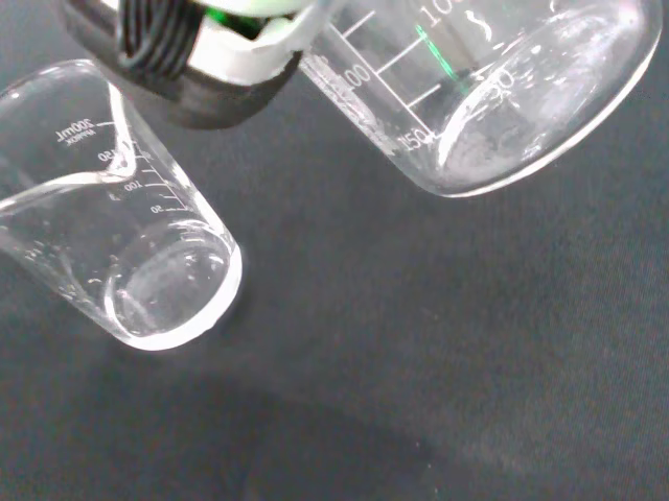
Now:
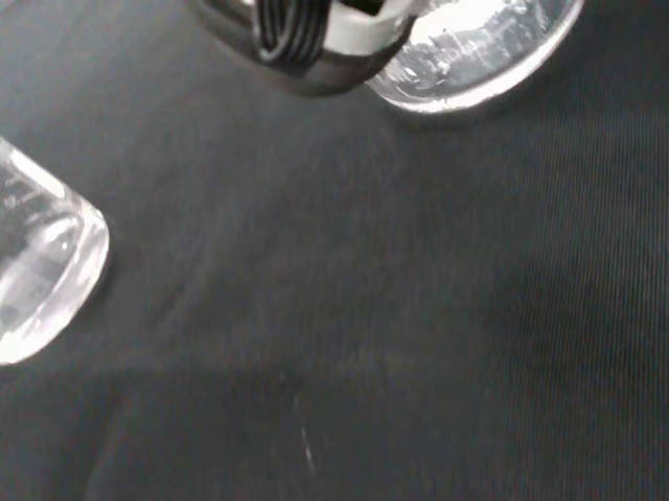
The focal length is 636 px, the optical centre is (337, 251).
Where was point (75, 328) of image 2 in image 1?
[213, 337]
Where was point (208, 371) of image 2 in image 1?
[349, 419]
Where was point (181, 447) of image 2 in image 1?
[328, 475]
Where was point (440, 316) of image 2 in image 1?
[545, 437]
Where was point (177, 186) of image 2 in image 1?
[306, 235]
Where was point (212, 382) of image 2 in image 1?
[353, 430]
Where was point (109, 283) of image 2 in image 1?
[243, 306]
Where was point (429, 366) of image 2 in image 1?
[535, 473]
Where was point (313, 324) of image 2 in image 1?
[441, 409]
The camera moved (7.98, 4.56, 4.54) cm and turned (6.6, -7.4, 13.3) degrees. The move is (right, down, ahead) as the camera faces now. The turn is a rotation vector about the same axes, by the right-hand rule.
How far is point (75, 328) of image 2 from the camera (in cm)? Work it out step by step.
Same point in image 1: (213, 337)
Lens distortion: small
Corrected for the turn = (213, 337) rotated by (-6.6, 7.4, -13.3) degrees = (326, 428)
Disparity in x = 326 − 75 = 251 px
Pixels from centre = 326 − 337 = -11 px
Depth = (focal length × move right − pixels from centre × move ahead) / disparity = (636 × 7.98 − (-11) × 4.54) / 251 = (5075.28 − (-49.94)) / 251 = 5125.22 / 251 = 20.4 cm
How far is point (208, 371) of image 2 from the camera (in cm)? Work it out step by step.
Same point in image 1: (349, 419)
Lens distortion: small
Corrected for the turn = (349, 419) rotated by (-6.6, 7.4, -13.3) degrees = (483, 485)
Disparity in x = 483 − 208 = 275 px
Pixels from centre = 483 − 337 = 146 px
Depth = (focal length × move right − pixels from centre × move ahead) / disparity = (636 × 7.98 − 146 × 4.54) / 275 = (5075.28 − 662.84) / 275 = 4412.44 / 275 = 16.0 cm
